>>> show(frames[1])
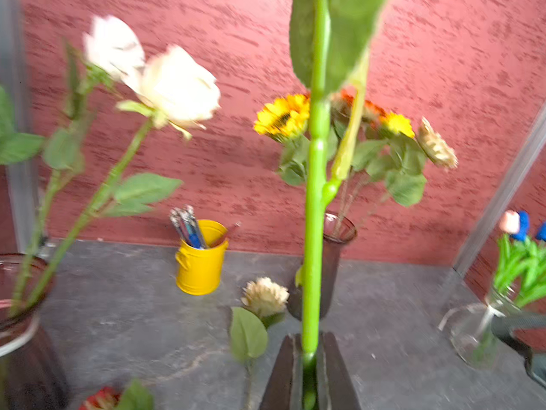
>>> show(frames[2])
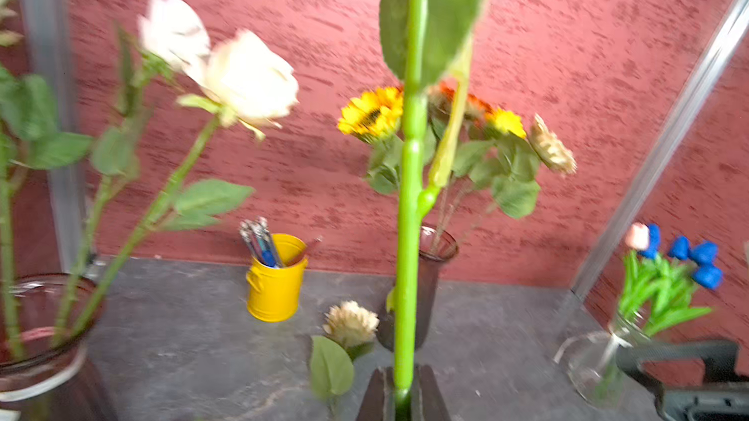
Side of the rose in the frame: left.
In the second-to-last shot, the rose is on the left.
